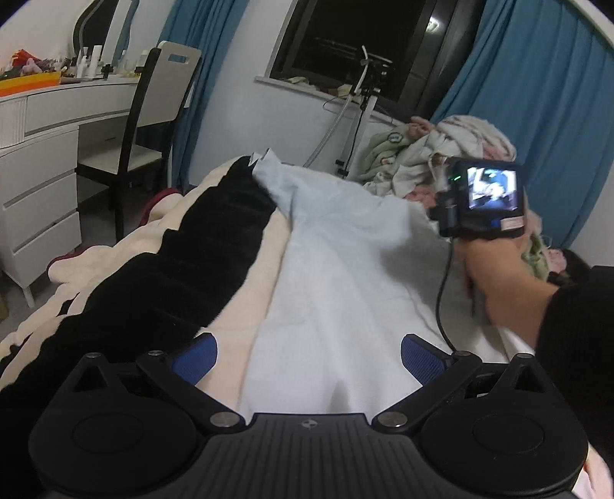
Need the farther of pixel [263, 219] and pixel [218, 100] from the camera. Return JSON.
Answer: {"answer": "pixel [218, 100]"}
Nearer to camera: pixel [309, 430], or pixel [393, 218]? Return JSON.
Answer: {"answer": "pixel [309, 430]"}
How far into the scene is pixel [344, 58], counting from the camera, in inches? Return JSON.
Answer: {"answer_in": 53.7}
Tell me whether pixel [444, 392] is closer to the camera than pixel [109, 225]. Return JSON.
Answer: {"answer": true}
Between pixel [218, 100] and pixel [344, 58], how far is it, in inches? Return JSON.
Answer: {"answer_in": 31.3}
